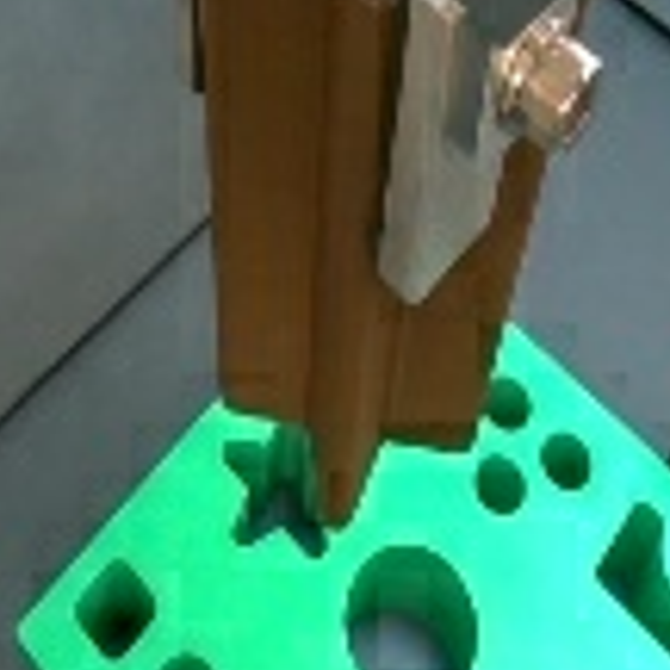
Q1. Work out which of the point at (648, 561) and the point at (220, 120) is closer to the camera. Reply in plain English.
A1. The point at (220, 120) is in front.

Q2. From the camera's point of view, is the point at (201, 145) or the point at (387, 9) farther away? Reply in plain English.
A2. That's the point at (201, 145).

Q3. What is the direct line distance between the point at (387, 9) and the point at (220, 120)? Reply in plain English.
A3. Roughly 37 mm in a straight line.

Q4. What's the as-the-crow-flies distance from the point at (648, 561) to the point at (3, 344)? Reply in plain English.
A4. 300 mm or so.

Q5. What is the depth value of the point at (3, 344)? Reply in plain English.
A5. Roughly 454 mm from the viewpoint.

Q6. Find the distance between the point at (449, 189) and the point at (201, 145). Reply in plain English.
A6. Approximately 406 mm.

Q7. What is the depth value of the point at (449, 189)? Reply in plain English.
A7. The camera is 126 mm from the point at (449, 189).

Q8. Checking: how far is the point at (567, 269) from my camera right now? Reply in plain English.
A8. Approximately 530 mm.

